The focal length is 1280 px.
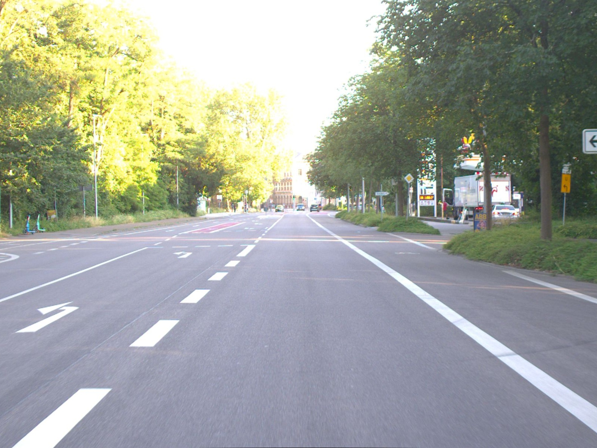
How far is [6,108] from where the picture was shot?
71.5 m

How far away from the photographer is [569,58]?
29795mm

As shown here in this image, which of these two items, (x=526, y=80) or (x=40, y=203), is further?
(x=40, y=203)

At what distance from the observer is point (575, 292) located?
23.5 meters

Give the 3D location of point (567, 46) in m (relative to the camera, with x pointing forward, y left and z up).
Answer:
(31.15, -6.56, 4.30)

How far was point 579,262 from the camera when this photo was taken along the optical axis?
2806 cm

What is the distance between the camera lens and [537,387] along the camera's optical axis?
431 inches

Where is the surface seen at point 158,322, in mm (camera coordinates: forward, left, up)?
(16535, 1805, -1260)

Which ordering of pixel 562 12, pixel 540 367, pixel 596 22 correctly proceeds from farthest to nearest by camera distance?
pixel 562 12 → pixel 596 22 → pixel 540 367

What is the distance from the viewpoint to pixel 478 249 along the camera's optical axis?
38.1 metres

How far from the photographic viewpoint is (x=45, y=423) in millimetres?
8944

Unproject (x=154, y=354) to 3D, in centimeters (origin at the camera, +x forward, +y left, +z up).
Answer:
(1303, 147, -131)

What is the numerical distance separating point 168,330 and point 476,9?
51.2 ft

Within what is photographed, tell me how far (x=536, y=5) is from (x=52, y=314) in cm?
1713

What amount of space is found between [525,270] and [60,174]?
4716 centimetres

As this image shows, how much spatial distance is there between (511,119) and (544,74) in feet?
10.5

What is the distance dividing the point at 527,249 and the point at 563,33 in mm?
5834

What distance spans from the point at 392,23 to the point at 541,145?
534cm

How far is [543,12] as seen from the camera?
29.0 metres

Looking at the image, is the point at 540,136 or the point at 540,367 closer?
the point at 540,367

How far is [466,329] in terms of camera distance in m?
16.0

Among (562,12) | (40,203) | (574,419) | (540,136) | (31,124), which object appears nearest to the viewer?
(574,419)

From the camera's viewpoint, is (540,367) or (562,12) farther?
(562,12)
